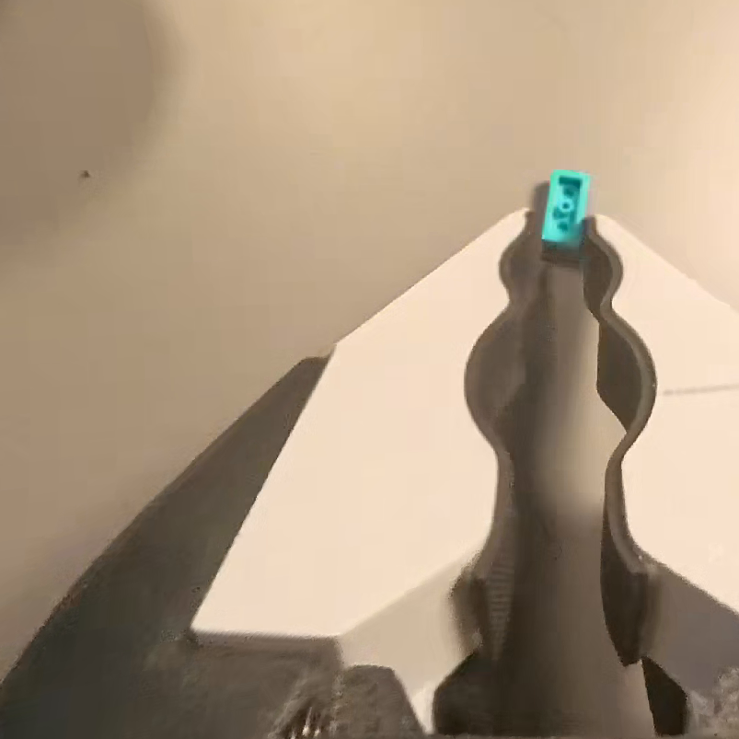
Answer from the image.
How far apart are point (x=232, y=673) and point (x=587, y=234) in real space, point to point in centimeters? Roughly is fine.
8
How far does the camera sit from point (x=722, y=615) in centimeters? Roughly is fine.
6
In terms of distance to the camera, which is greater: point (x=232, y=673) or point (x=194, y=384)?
point (x=194, y=384)
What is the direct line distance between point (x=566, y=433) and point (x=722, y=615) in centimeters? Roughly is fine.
8
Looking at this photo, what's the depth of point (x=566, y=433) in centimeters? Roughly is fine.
14
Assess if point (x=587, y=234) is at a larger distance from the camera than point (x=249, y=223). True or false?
False.
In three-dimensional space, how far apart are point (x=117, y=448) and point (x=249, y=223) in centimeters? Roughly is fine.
5
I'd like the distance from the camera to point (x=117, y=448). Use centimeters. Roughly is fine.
15
